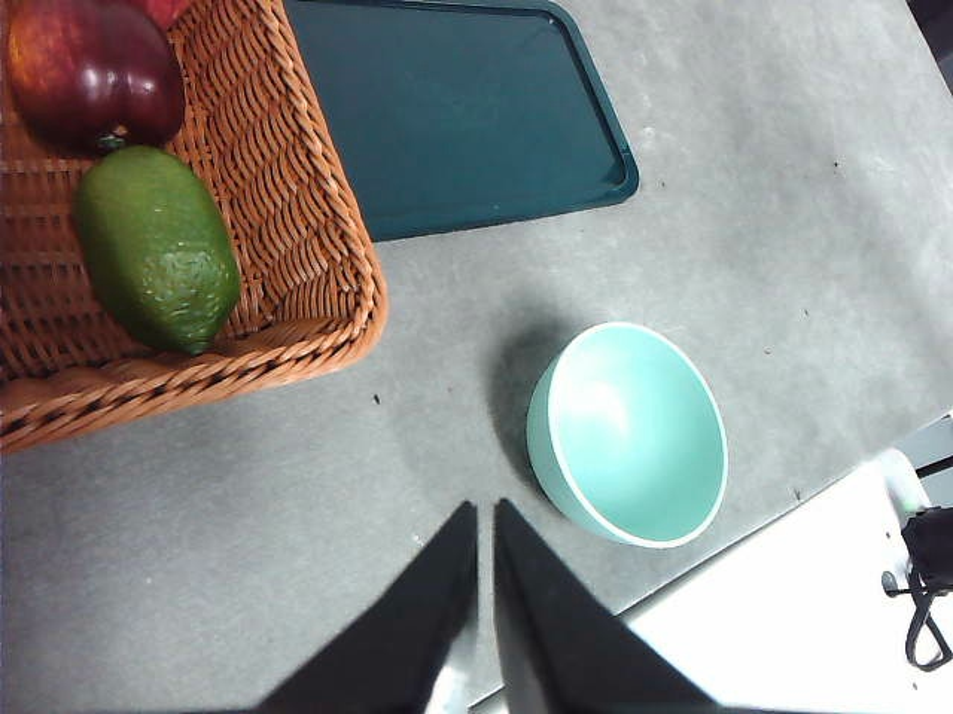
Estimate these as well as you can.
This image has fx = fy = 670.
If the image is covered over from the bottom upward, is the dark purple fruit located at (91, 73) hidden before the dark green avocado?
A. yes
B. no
B.
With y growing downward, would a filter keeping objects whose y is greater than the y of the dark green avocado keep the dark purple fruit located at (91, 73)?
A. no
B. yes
A.
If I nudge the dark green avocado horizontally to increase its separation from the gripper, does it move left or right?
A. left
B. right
A.
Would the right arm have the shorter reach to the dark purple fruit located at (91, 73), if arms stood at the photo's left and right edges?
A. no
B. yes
A.
